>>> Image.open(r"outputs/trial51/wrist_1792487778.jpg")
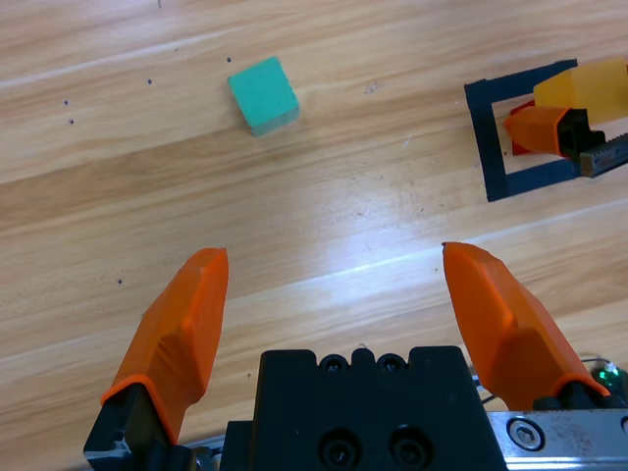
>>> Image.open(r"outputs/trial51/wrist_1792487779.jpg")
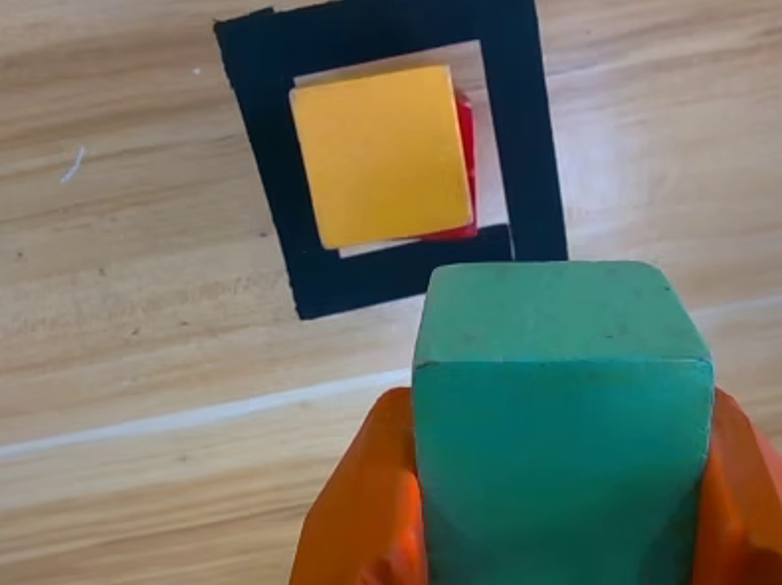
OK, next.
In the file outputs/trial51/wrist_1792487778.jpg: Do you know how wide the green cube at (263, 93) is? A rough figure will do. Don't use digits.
forty-one millimetres
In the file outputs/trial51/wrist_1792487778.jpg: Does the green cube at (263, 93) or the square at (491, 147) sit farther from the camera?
the square
